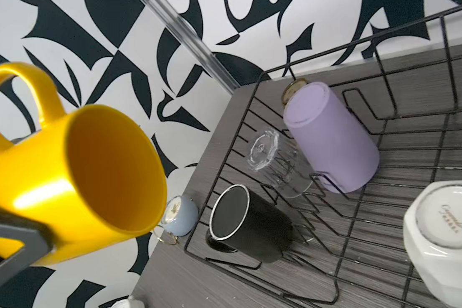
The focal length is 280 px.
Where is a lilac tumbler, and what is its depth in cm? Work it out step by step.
Location: (341, 151)
Opposite edges: (301, 87), (362, 186)
Size in the image = sqrt((362 - 301)^2 + (186 - 87)^2) = 116 px
True size: about 14.6 cm
Depth = focal length * true size / size in the image = 280 * 14.6 / 116 = 35.2 cm
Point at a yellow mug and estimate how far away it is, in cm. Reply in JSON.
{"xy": [31, 186], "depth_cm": 15.1}
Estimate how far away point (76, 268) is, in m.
0.69
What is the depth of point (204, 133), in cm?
85.6
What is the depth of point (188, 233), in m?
0.66
